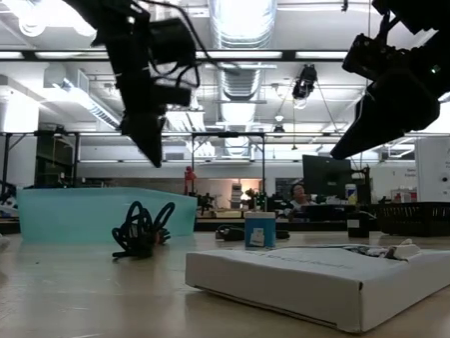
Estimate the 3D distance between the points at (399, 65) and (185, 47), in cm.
32.5
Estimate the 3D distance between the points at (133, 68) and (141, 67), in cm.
1.3
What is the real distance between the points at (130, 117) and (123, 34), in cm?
13.1
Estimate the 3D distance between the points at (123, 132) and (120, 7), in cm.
18.6
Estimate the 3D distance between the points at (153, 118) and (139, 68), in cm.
9.7
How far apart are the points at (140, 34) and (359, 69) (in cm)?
32.7
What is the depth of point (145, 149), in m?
0.531
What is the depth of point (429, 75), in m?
0.340
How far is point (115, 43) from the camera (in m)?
0.479
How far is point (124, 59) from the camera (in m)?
0.486
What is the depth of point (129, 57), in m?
0.487
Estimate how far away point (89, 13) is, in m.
0.487
